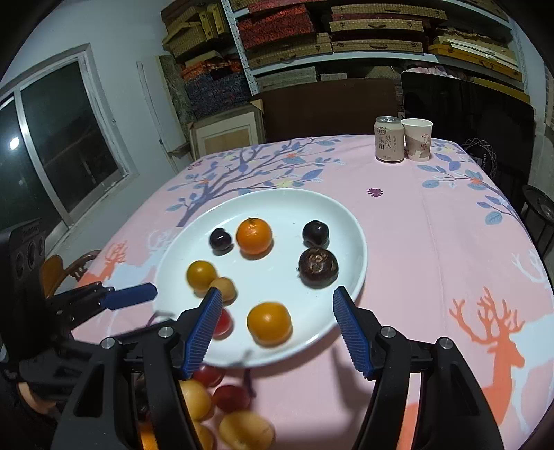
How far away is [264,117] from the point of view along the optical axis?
4.031ft

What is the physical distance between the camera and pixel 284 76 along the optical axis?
106.6 centimetres

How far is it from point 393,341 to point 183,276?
264mm

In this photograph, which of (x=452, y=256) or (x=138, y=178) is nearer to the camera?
(x=452, y=256)

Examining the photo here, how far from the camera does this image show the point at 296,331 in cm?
17.9

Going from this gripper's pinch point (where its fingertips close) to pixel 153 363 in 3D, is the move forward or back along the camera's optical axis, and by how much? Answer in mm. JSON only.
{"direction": "back", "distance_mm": 75}

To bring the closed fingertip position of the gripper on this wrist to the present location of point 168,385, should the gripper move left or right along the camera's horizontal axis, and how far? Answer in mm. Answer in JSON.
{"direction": "left", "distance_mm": 35}

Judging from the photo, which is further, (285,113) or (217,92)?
(217,92)

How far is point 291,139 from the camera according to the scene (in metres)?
1.269

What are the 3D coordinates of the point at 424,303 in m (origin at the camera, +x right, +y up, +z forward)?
(0.146, -0.067, 0.169)

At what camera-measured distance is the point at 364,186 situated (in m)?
0.341

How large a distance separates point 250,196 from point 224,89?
1.420 m

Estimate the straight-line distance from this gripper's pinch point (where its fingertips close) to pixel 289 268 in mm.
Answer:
113

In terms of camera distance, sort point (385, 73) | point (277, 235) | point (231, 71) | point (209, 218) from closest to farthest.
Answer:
point (277, 235), point (209, 218), point (385, 73), point (231, 71)

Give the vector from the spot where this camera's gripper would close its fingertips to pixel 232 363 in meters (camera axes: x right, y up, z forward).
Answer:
(-0.037, -0.064, 0.014)

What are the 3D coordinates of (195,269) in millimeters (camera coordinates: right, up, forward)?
(-94, -37, 225)

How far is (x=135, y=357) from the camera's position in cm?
5.9

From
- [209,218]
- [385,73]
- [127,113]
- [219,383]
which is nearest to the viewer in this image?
[219,383]

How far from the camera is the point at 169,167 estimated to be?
4.654 ft

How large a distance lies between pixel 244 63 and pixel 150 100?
2.387ft

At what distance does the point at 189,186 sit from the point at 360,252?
482mm

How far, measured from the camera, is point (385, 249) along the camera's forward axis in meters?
0.233

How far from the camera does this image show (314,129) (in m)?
1.177

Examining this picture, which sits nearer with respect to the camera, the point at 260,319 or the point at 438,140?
the point at 260,319

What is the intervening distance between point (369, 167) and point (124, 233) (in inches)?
22.67

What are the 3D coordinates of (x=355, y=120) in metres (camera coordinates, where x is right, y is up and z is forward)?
(0.448, 0.672, 1.052)

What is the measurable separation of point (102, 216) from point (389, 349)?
59.09 inches
